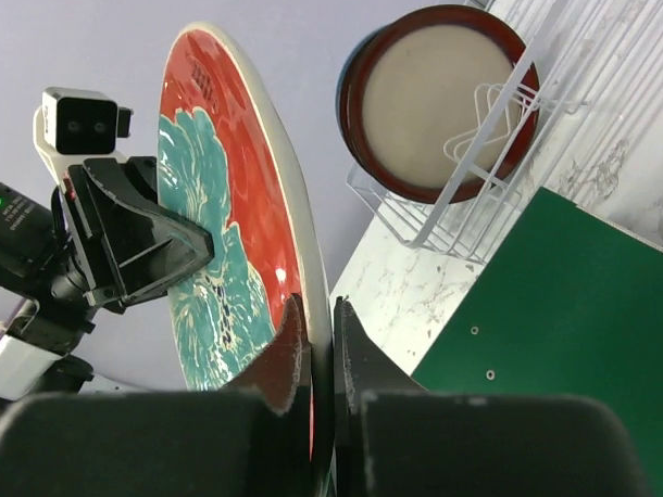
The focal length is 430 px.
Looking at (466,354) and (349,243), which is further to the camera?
(349,243)

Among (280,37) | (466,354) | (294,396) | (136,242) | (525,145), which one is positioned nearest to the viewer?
(294,396)

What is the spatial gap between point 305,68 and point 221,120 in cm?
60.5

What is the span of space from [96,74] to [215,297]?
24.83 inches

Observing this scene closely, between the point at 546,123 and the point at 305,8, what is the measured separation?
0.46m

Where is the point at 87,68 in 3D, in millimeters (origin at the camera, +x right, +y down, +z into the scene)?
(-398, -294, 687)

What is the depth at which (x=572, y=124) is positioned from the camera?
1.384 ft

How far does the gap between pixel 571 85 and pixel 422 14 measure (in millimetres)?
178

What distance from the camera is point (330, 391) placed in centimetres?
9.9

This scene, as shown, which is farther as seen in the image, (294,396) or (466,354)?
(466,354)

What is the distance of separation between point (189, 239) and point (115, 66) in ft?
1.98

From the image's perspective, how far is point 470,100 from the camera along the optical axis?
0.46 m

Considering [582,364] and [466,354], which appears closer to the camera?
[582,364]

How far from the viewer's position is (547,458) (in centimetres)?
3.1

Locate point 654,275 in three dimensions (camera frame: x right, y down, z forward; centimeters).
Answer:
(18.3, 1.5, 23.7)

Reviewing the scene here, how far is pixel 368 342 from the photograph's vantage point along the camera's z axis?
0.333 ft

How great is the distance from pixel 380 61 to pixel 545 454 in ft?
1.52

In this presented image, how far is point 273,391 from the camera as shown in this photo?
0.07 meters

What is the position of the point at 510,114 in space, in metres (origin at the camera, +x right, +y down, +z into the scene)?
(0.188, -0.141, 0.444)

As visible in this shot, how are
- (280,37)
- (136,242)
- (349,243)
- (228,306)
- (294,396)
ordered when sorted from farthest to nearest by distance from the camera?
1. (349,243)
2. (280,37)
3. (136,242)
4. (228,306)
5. (294,396)

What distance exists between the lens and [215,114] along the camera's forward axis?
7.87 inches

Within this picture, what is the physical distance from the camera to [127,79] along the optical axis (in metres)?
0.70

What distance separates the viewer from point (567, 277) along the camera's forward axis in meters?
0.28
